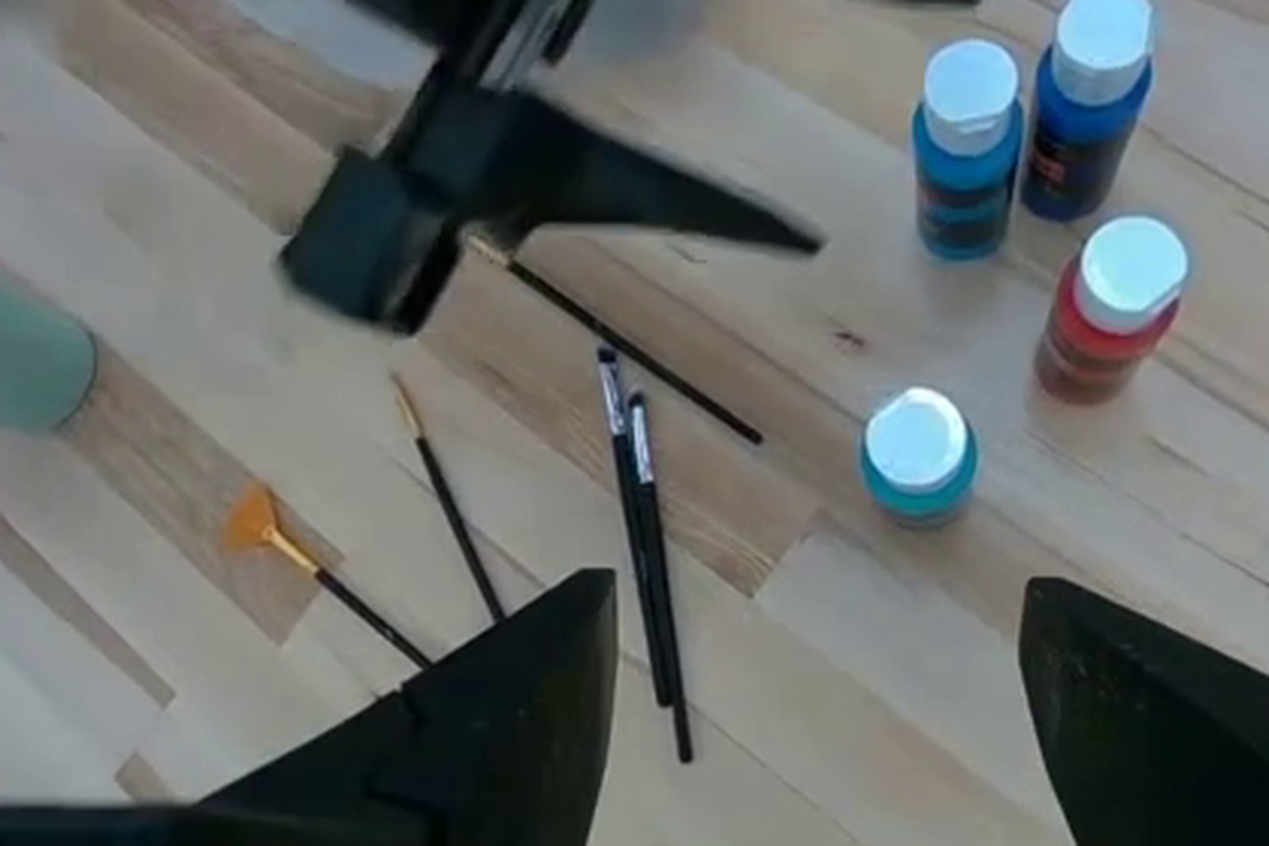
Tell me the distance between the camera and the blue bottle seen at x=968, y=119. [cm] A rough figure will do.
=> 28
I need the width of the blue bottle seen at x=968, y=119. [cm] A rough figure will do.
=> 3
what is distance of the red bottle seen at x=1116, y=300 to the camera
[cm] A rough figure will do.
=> 26
